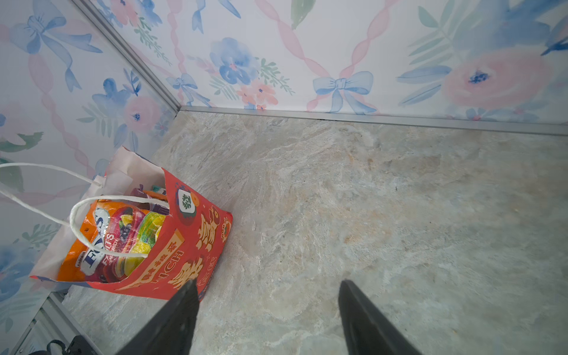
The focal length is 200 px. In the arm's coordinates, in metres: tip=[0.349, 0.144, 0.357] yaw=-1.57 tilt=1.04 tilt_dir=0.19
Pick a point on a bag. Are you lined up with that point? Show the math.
Bag: at (182, 258)
Going straight down, the gripper lands at: (323, 301)
Gap right in the picture ~ -0.197 m
Gap up in the picture ~ 0.057 m
Picture right, in the arm's axes = (cos(yaw), sin(yaw)) = (cos(-1.57), sin(-1.57)) = (0.001, -1.000)
Picture up, in the arm's axes = (-sin(yaw), cos(yaw)) = (1.000, 0.001)
Move = gap right * picture right + gap up * picture up = -0.197 * (0.001, -1.000) + 0.057 * (1.000, 0.001) = (0.057, 0.197) m
Goal = tip + move = (0.349, 0.144) + (0.057, 0.197) = (0.406, 0.341) m
Length of the move = sqrt(0.057**2 + 0.197**2) = 0.205 m
Lined up (within 0.02 m)? 0.205 >= 0.02, so no
